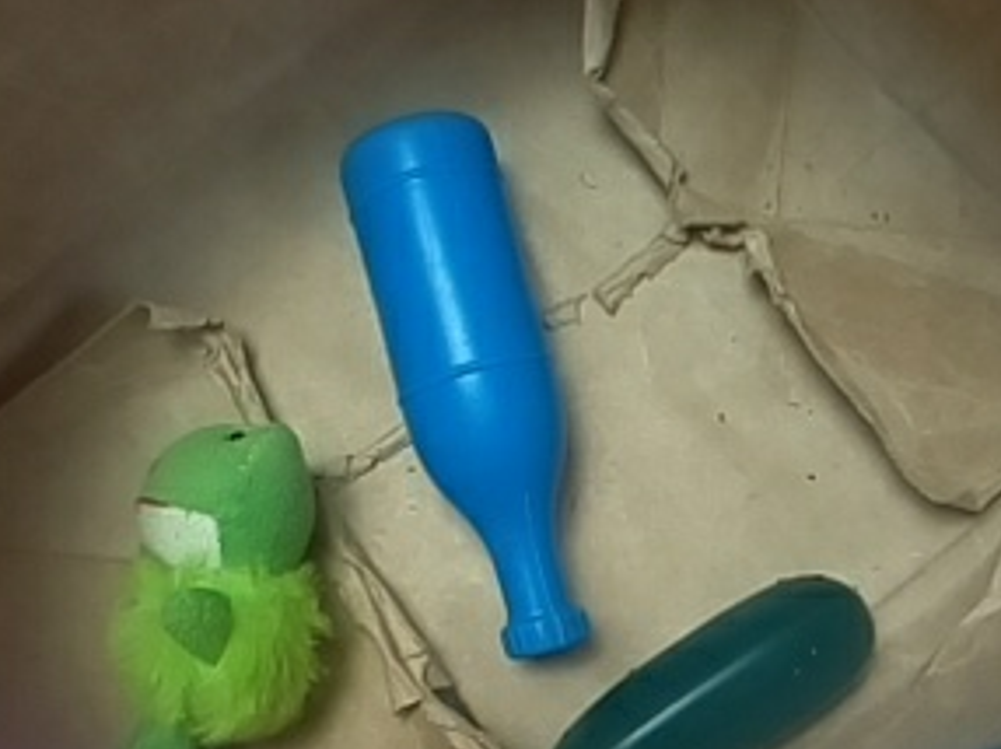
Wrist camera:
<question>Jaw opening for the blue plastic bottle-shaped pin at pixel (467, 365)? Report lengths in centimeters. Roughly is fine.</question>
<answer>approximately 3 centimeters</answer>
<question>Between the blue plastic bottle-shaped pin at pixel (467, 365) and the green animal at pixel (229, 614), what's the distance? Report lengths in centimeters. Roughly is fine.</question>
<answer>approximately 7 centimeters</answer>
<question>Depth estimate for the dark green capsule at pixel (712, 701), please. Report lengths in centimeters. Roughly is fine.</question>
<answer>approximately 22 centimeters</answer>
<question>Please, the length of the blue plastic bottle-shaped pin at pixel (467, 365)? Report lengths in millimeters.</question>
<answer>approximately 112 millimeters</answer>
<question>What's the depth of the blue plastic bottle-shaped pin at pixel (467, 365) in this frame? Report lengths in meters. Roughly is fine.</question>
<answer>approximately 0.23 meters</answer>
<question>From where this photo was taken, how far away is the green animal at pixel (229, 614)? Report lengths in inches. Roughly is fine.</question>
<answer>approximately 8 inches</answer>
